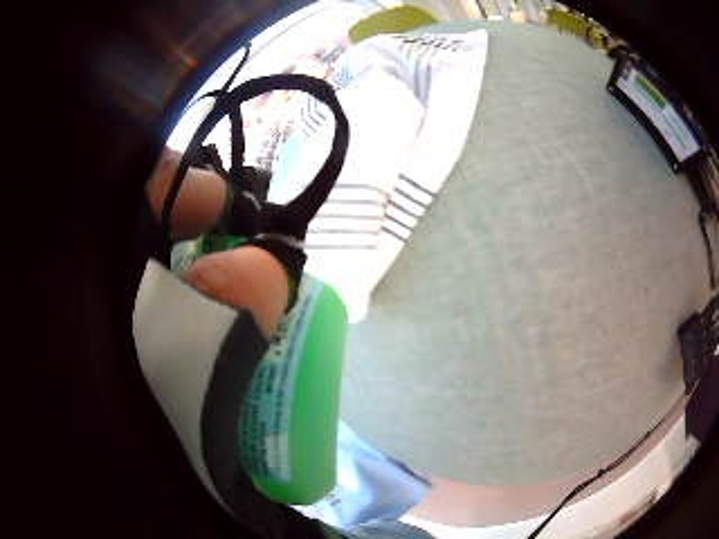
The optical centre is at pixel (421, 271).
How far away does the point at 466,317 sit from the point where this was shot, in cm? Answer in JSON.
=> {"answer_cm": 14.6}
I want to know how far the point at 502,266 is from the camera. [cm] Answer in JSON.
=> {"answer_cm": 13.3}
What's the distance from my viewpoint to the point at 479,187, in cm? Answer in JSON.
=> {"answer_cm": 13.6}
